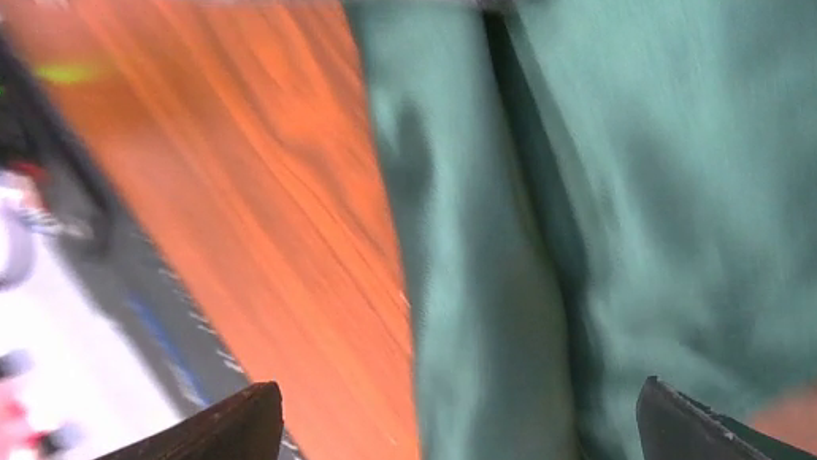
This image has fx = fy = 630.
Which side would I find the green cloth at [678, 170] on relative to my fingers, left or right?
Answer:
Right
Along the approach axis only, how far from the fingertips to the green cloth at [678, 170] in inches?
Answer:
~1.5 inches
